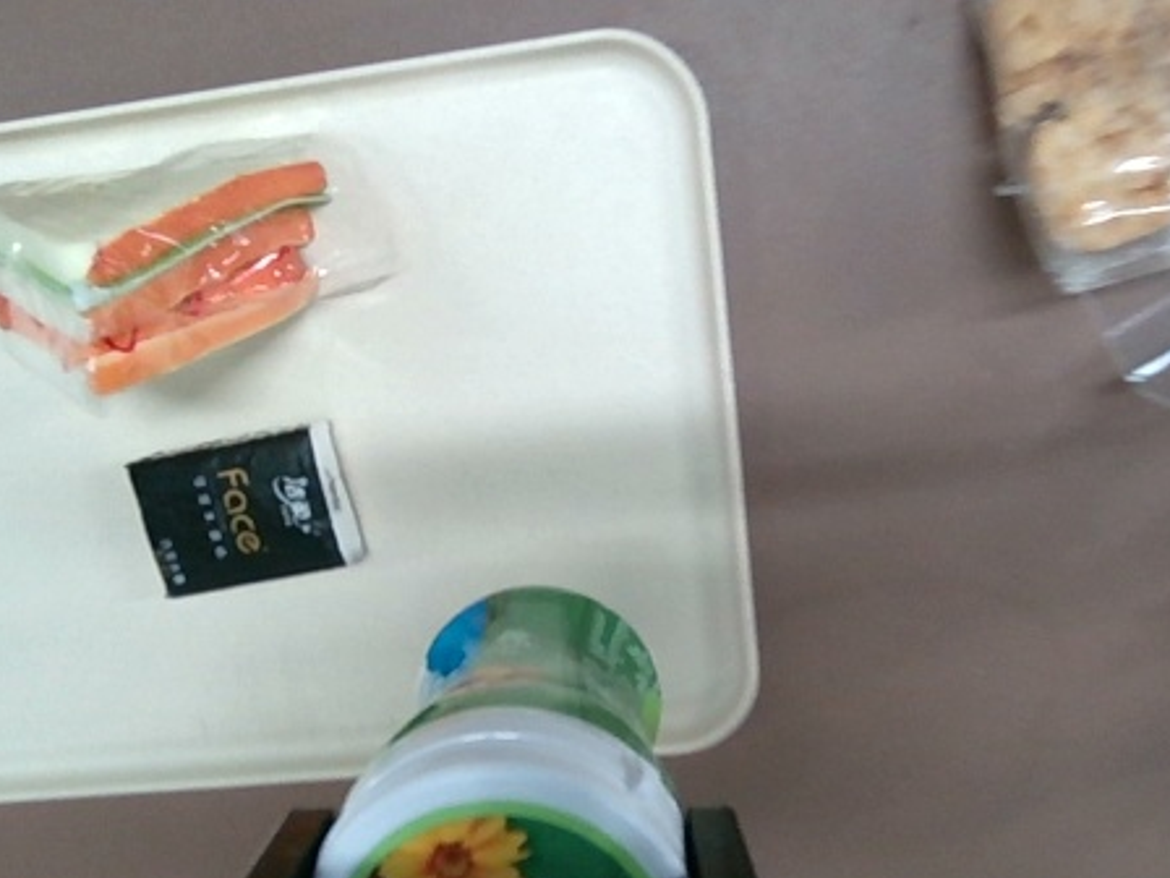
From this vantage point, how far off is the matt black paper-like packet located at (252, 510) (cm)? 36.7 cm or so.
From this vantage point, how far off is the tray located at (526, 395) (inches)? Roughly 14.9 in from the viewpoint.
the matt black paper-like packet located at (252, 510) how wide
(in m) I'd put it at 0.051 m.
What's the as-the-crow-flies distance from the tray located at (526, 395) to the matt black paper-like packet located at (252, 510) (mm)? Around 109 mm, point to point.
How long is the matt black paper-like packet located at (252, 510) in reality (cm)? About 7.5 cm.
